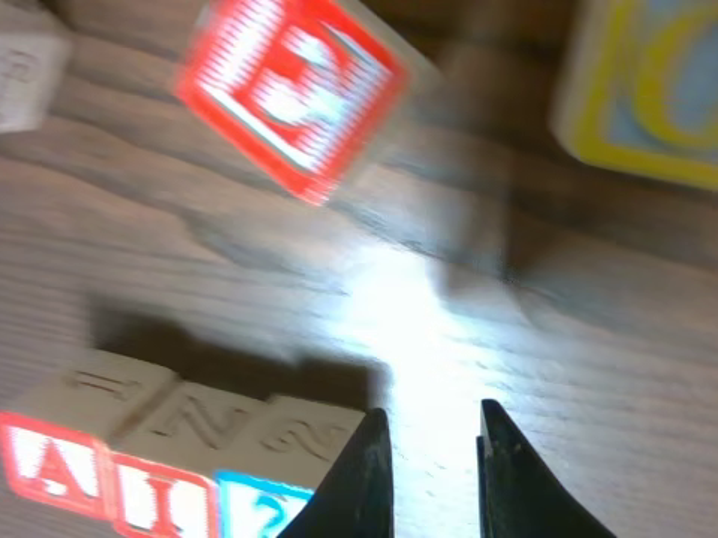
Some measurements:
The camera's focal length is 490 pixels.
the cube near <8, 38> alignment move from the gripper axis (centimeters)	left 8.4 / up 7.3
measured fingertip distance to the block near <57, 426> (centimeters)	9.4
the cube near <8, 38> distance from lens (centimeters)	9.8
